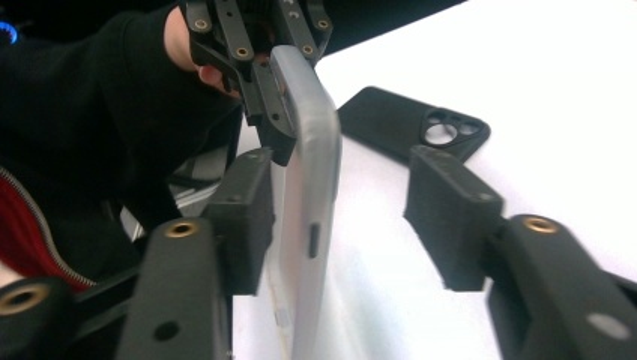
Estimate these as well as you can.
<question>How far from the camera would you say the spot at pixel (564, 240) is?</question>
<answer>6.8 centimetres.</answer>
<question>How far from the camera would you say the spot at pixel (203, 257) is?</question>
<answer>6.5 centimetres.</answer>
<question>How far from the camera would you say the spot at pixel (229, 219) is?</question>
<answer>7.6 centimetres.</answer>
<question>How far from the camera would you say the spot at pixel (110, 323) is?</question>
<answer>6.3 centimetres.</answer>
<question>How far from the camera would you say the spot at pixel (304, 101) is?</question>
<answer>12.3 centimetres.</answer>
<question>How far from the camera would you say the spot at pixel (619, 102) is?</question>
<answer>28.1 centimetres.</answer>
